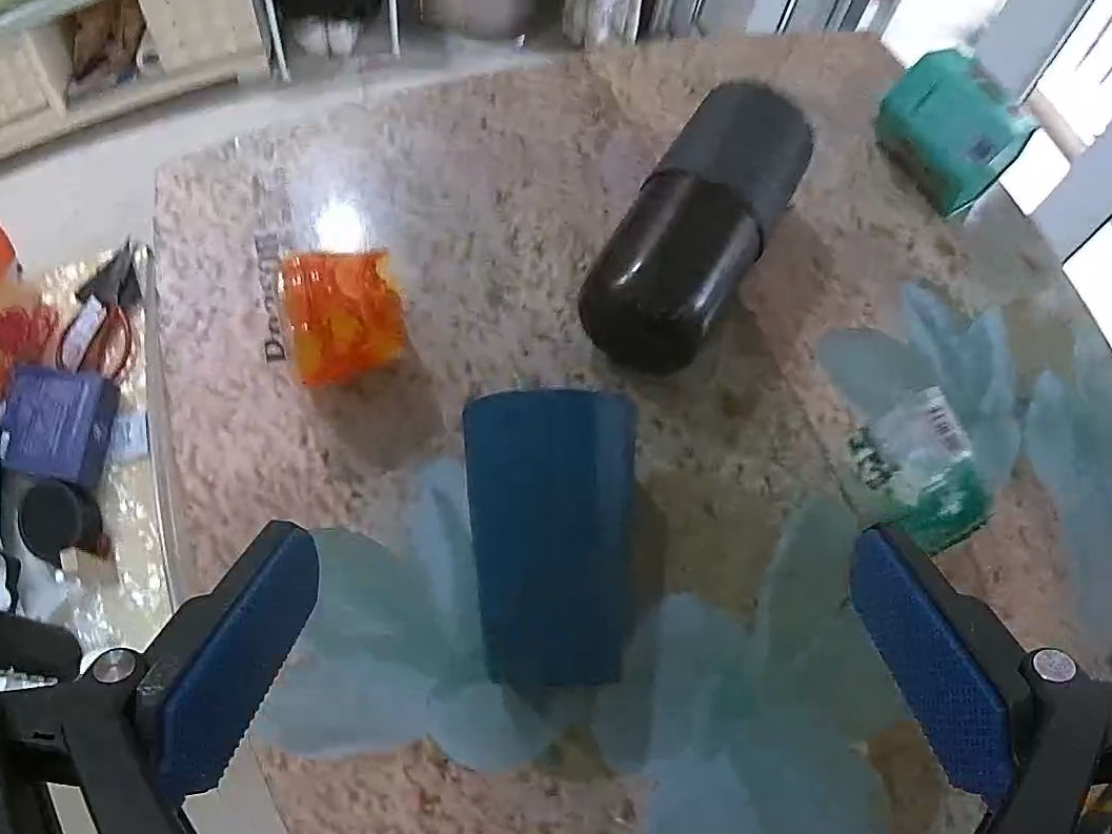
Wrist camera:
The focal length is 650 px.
Moving from the black cylinder at [659, 287] to the orange jar, does the horizontal pixel coordinate increase?
A. yes
B. no
B
If the black cylinder at [659, 287] rolls and bumps the orange jar, does the orange jar get pushed left or right as the camera sees it?
A. left
B. right
A
If a spotlight crossed the photo starting at the left edge, would it light the teal box at [951, 126] after or before lighting the centre?
A. before
B. after
B
